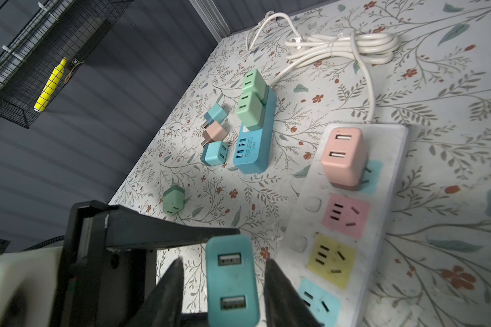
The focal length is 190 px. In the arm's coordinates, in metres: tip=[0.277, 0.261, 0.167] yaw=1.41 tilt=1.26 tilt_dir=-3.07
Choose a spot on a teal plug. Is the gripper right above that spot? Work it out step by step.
Teal plug: at (232, 292)
Spot straight below the gripper: (227, 271)
Offset right in the image: about 0.000 m
Offset up in the image: about -0.008 m
Image right, in the arm's axes = (cos(yaw), sin(yaw)) = (cos(1.41), sin(1.41)) = (0.160, 0.987)
Image up, in the arm's axes = (-sin(yaw), cos(yaw)) = (-0.987, 0.160)
Move = offset right * image right + offset up * image up = 0.000 * (0.160, 0.987) + (-0.008) * (-0.987, 0.160) = (0.008, -0.001) m
New position = tip + move = (0.277, 0.261) + (0.008, -0.001) = (0.285, 0.260) m
Length of the move = sqrt(0.008^2 + (-0.001)^2) = 0.008 m
Lined up (within 0.02 m)? 0.008 < 0.02, so yes
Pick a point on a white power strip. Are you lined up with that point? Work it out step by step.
White power strip: at (342, 258)
Spot straight below the gripper: (227, 271)
Offset right in the image: about 0.043 m
Offset up in the image: about 0.024 m
Image right, in the arm's axes = (cos(yaw), sin(yaw)) = (cos(1.41), sin(1.41)) = (0.160, 0.987)
Image up, in the arm's axes = (-sin(yaw), cos(yaw)) = (-0.987, 0.160)
Move = offset right * image right + offset up * image up = 0.043 * (0.160, 0.987) + 0.024 * (-0.987, 0.160) = (-0.017, 0.046) m
New position = tip + move = (0.277, 0.261) + (-0.017, 0.046) = (0.260, 0.307) m
Length of the move = sqrt((-0.017)^2 + 0.046^2) = 0.049 m
Lined up (within 0.02 m)? 0.049 >= 0.02, so no
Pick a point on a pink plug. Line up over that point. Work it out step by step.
Pink plug: at (344, 159)
Spot straight below the gripper: (227, 271)
Offset right in the image: about 0.076 m
Offset up in the image: about 0.082 m
Image right, in the arm's axes = (cos(yaw), sin(yaw)) = (cos(1.41), sin(1.41)) = (0.160, 0.987)
Image up, in the arm's axes = (-sin(yaw), cos(yaw)) = (-0.987, 0.160)
Move = offset right * image right + offset up * image up = 0.076 * (0.160, 0.987) + 0.082 * (-0.987, 0.160) = (-0.069, 0.088) m
New position = tip + move = (0.277, 0.261) + (-0.069, 0.088) = (0.208, 0.349) m
Length of the move = sqrt((-0.069)^2 + 0.088^2) = 0.112 m
Lined up to begin with (within 0.02 m)? 0.112 >= 0.02, so no
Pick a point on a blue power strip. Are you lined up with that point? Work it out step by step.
Blue power strip: at (251, 153)
Spot straight below the gripper: (227, 271)
Offset right in the image: about -0.028 m (measured parallel to the ground, though from here the point appears right of the landing spot)
Offset up in the image: about 0.180 m
Image right, in the arm's axes = (cos(yaw), sin(yaw)) = (cos(1.41), sin(1.41)) = (0.160, 0.987)
Image up, in the arm's axes = (-sin(yaw), cos(yaw)) = (-0.987, 0.160)
Move = offset right * image right + offset up * image up = -0.028 * (0.160, 0.987) + 0.180 * (-0.987, 0.160) = (-0.182, 0.001) m
New position = tip + move = (0.277, 0.261) + (-0.182, 0.001) = (0.095, 0.262) m
Length of the move = sqrt((-0.182)^2 + 0.001^2) = 0.182 m
Lined up (within 0.02 m)? 0.182 >= 0.02, so no
